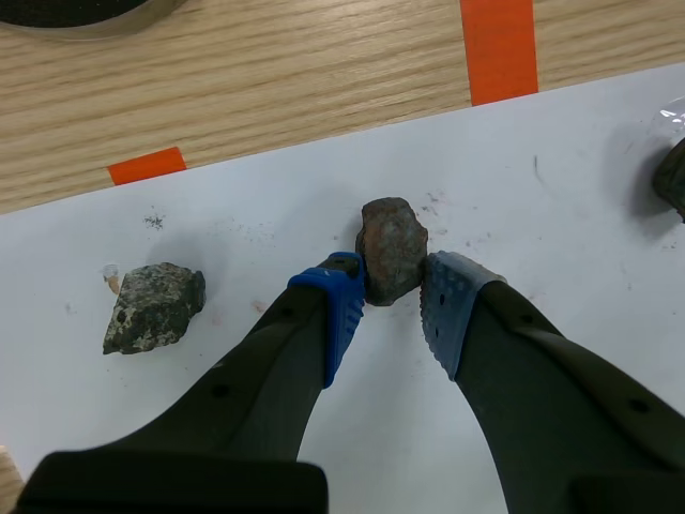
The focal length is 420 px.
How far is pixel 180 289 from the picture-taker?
0.110 m

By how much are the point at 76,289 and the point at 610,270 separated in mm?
167

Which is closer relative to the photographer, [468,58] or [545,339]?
[545,339]

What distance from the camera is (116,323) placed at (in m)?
0.101

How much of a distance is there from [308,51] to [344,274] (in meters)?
0.060

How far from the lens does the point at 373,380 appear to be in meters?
0.140

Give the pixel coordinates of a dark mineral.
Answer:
(673, 177)

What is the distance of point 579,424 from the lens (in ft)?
0.235

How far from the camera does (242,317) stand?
0.420 feet

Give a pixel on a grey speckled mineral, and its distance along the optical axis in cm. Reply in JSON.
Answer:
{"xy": [153, 306], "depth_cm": 10.2}

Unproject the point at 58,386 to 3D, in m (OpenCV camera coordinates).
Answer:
(-0.088, 0.037, 0.127)

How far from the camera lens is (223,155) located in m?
0.115

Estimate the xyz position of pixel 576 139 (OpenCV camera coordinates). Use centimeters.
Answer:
(6.9, -3.8, 12.5)

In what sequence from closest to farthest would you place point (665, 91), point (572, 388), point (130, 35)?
point (572, 388) → point (130, 35) → point (665, 91)

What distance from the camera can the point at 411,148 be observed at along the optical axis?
120 mm

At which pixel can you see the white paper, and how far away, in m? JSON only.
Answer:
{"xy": [557, 214], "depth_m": 0.131}

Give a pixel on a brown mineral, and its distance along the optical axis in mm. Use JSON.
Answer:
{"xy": [393, 250], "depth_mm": 128}

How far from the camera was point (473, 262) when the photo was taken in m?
0.124

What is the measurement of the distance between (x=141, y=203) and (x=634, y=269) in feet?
0.513

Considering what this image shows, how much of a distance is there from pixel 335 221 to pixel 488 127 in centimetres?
5.2

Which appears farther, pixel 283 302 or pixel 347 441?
pixel 347 441
